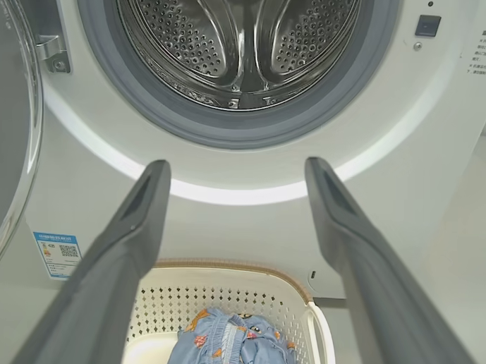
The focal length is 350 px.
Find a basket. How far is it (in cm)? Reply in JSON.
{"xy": [185, 286], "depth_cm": 48.1}
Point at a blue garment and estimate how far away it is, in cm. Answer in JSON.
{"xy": [228, 341], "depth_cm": 42.6}
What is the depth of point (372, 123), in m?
0.410
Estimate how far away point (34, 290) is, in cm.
58.0
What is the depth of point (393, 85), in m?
0.388
